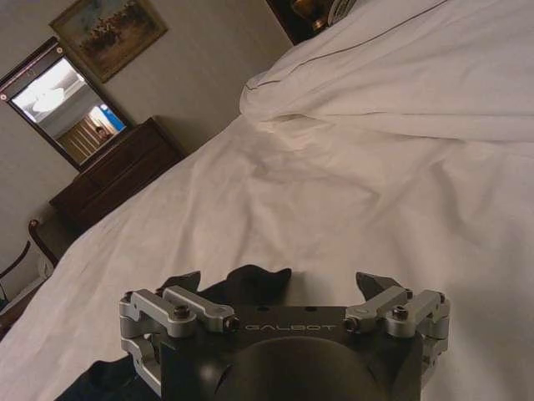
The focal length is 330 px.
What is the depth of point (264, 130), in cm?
98.0
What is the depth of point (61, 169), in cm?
310.1
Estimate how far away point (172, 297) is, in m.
0.150
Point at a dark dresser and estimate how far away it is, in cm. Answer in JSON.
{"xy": [143, 154], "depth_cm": 279.2}
